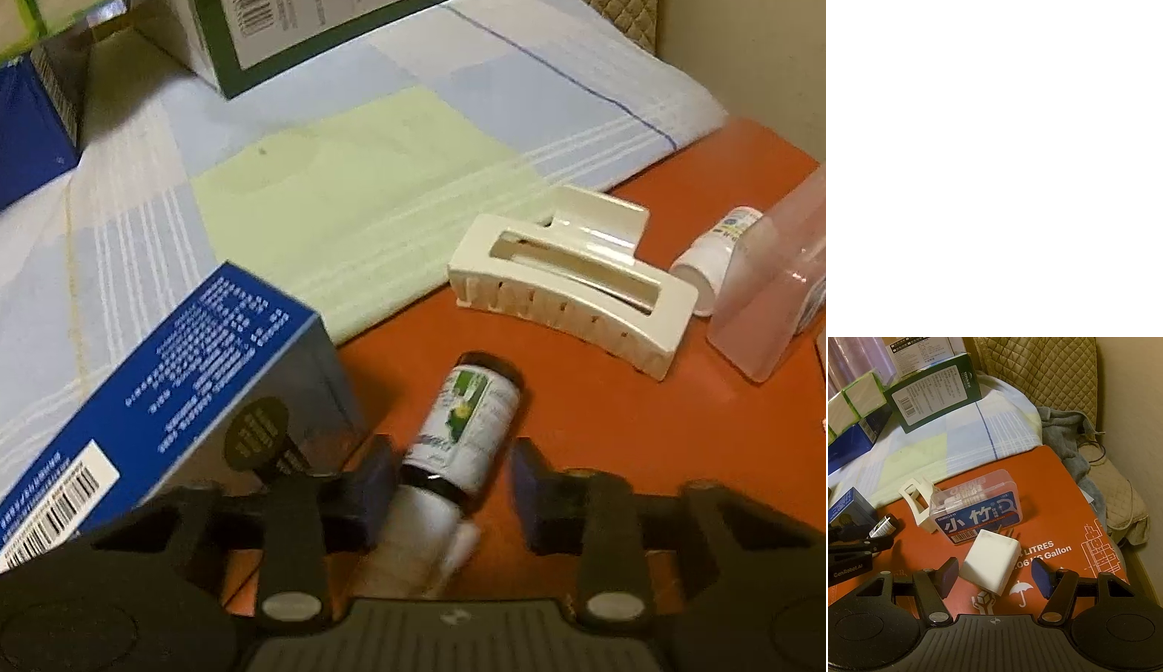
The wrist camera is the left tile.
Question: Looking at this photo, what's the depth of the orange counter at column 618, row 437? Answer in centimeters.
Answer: Approximately 17.4 cm

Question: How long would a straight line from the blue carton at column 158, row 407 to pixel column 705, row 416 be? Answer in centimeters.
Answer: Approximately 17.1 cm

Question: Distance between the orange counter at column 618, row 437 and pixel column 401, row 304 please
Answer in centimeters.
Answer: Approximately 9.4 cm

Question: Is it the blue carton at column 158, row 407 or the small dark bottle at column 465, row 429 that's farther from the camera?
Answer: The small dark bottle

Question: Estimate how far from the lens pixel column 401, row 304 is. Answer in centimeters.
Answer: Approximately 21.3 cm

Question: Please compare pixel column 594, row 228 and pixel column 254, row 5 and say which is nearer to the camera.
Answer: Pixel column 594, row 228

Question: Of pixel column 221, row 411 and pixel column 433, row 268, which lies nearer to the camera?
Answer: Pixel column 221, row 411

